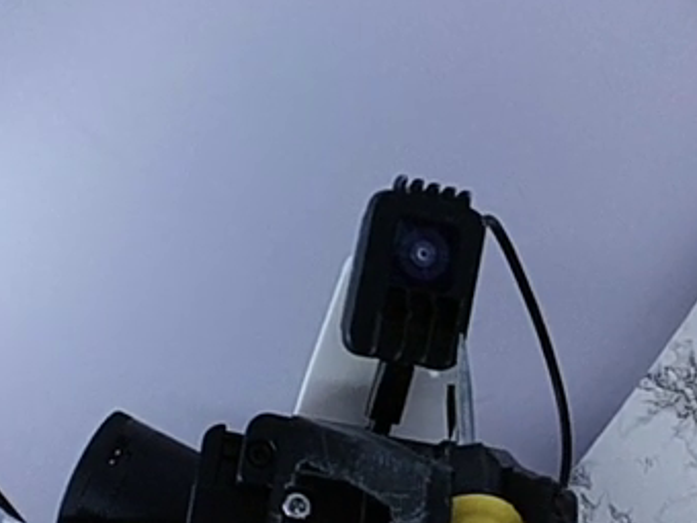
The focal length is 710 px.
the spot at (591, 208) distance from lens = 65.7cm
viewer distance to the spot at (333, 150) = 62.4cm
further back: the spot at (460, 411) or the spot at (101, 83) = the spot at (101, 83)
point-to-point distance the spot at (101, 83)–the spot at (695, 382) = 58.8cm
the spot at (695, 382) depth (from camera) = 55.7cm
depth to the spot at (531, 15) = 63.2cm
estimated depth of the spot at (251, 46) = 60.7cm
